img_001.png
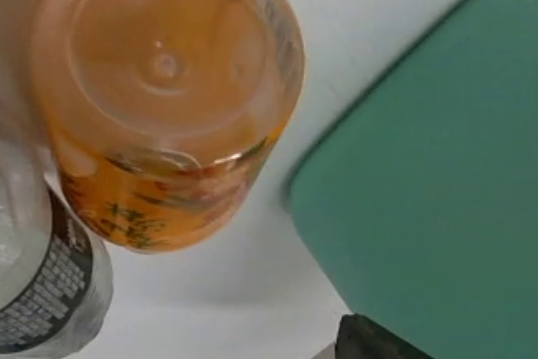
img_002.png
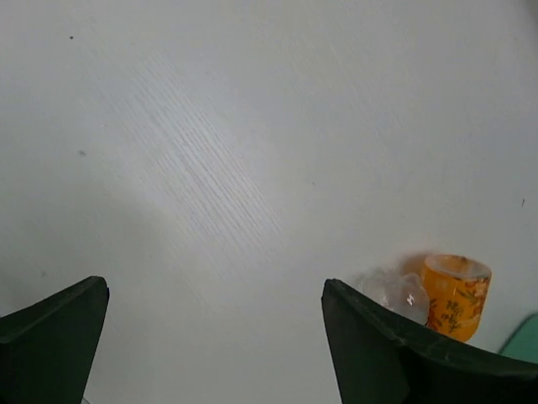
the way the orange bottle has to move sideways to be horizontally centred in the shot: left.
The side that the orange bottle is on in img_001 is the left.
